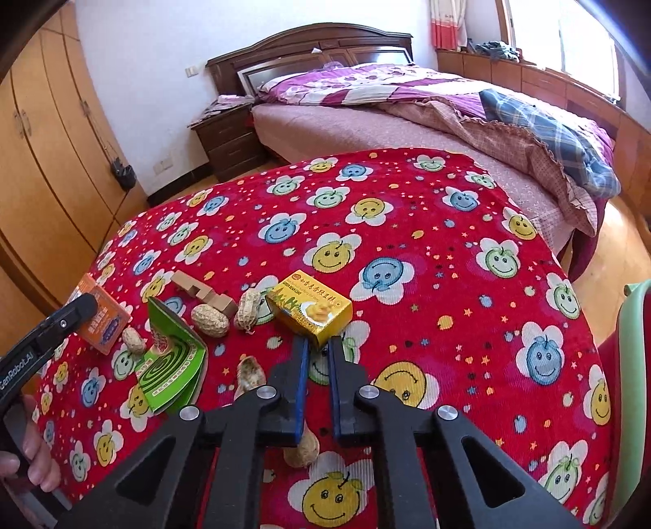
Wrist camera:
viewer distance to point (403, 311) (mm) = 133
closest between point (383, 191) and point (373, 94) = point (383, 191)
point (373, 94) ↔ point (403, 311) distance (mm) = 961
point (317, 181) vs point (510, 428) closest = point (510, 428)
